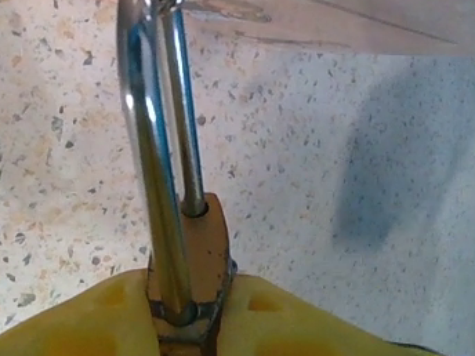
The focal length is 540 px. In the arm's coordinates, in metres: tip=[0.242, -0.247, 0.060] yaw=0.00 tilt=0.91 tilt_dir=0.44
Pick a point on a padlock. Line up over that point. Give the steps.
Padlock: pixel (198, 231)
Spot straight below the gripper: (34, 239)
Offset right in the picture: about 0.001 m
Offset up in the picture: about 0.014 m
Picture right, in the arm's axes = (cos(yaw), sin(yaw)) = (cos(0.00), sin(0.00)) = (1.000, 0.000)
Picture up, in the arm's axes = (-sin(yaw), cos(yaw)) = (0.000, 1.000)
Move = offset right * picture right + offset up * picture up = 0.001 * (1.000, 0.000) + 0.014 * (0.000, 1.000) = (0.001, 0.014) m
Target = tip + move = (0.242, -0.247) + (0.001, 0.014) = (0.243, -0.233) m
Distance to move = sqrt(0.001^2 + 0.014^2) = 0.014 m
Lined up before the move (within 0.02 m)? 0.014 < 0.02, so yes
